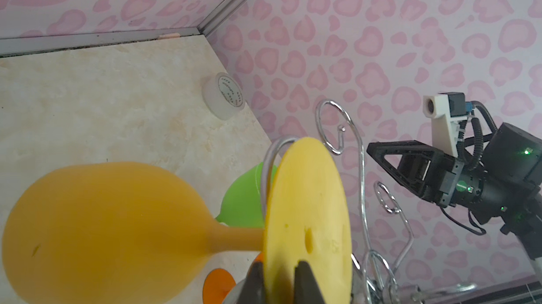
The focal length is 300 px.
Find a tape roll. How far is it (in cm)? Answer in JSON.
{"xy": [229, 106], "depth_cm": 66.4}
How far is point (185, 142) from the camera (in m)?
0.566
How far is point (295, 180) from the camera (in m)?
0.113
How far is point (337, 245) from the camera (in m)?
0.135
